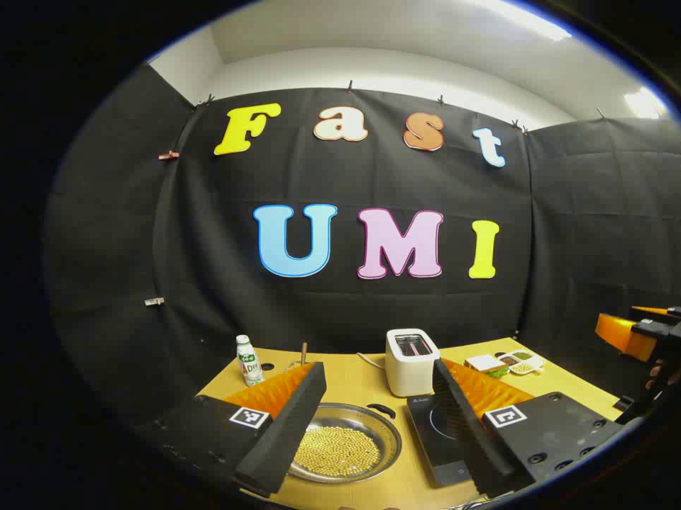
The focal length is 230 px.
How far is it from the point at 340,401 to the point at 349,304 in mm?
455

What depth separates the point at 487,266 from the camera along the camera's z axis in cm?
88.0

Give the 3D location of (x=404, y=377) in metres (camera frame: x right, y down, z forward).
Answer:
(0.153, 0.363, 0.490)

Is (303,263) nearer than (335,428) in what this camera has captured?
No

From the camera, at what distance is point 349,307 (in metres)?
0.894

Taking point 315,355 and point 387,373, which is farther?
point 315,355

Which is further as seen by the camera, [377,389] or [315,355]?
[315,355]

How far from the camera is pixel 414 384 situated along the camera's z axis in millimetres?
484

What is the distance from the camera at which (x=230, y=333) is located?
0.879 meters

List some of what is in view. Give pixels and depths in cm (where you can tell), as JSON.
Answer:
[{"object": "tabletop", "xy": [364, 382], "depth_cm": 60.5}, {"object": "pot", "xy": [343, 443]}, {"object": "bottle", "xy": [248, 360], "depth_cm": 54.9}, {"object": "white toaster", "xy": [410, 361], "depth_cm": 48.6}]

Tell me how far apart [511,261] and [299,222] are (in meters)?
1.007

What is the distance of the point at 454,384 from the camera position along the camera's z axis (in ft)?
0.301

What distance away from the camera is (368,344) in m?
0.888

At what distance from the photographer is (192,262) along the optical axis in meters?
0.869

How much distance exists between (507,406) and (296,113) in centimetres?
123.2

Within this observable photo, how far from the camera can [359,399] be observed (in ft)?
1.700

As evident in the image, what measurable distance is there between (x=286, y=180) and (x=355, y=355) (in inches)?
33.47

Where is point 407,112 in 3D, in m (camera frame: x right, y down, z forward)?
(0.298, -0.825, 0.897)
